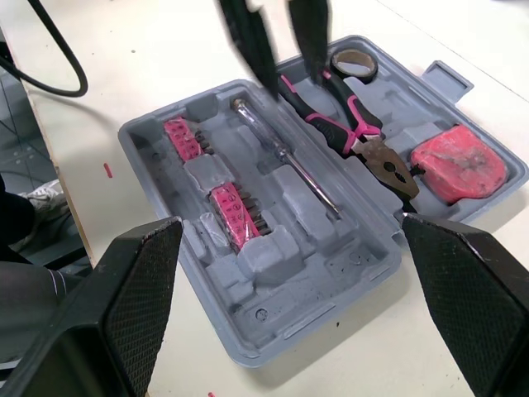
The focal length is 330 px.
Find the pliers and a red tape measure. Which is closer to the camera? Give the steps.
Pliers: pixel (355, 137), depth ≈ 25.3 cm
Red tape measure: pixel (459, 169), depth ≈ 22.9 cm
Compare the depths: 22.9 < 25.3
Answer: red tape measure
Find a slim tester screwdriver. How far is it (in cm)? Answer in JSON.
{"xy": [265, 136], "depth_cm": 26.1}
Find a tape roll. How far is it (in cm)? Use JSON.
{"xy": [354, 61], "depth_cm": 30.7}
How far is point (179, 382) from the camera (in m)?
0.177
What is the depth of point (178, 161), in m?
0.250
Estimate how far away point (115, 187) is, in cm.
24.7
